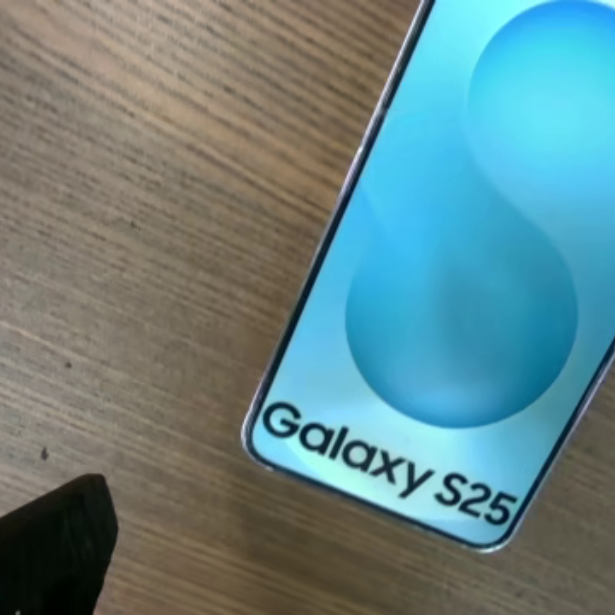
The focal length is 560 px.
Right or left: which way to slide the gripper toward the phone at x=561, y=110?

My answer: right.

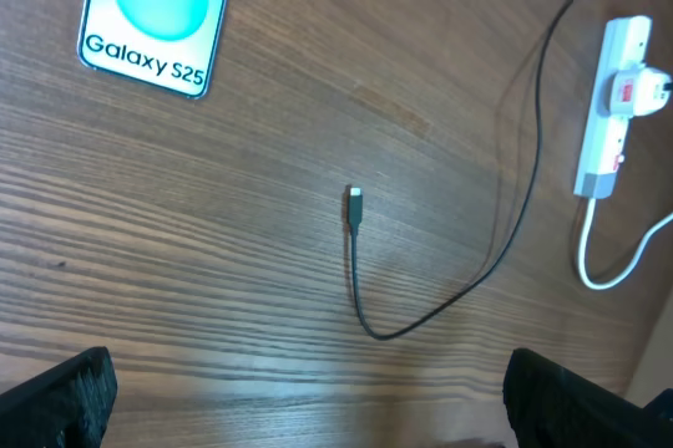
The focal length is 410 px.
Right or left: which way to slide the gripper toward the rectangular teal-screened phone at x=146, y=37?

My answer: left.

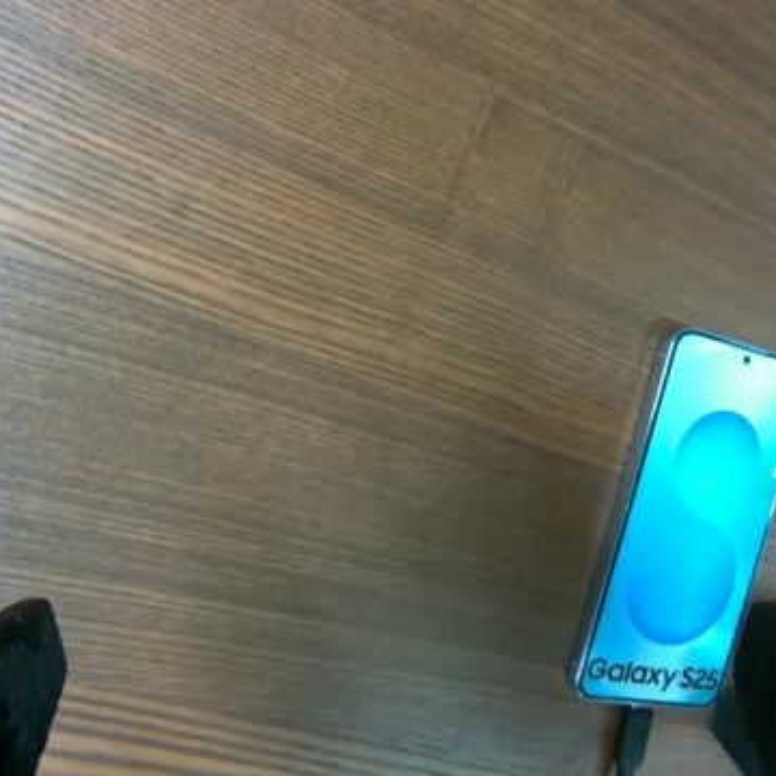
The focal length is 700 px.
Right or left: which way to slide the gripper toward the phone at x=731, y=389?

My answer: right.

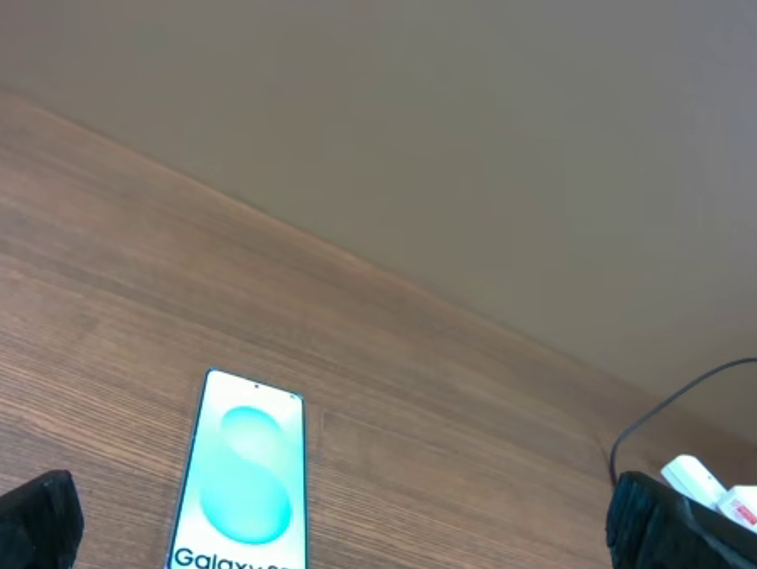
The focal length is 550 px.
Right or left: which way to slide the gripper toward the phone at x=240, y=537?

My answer: left.

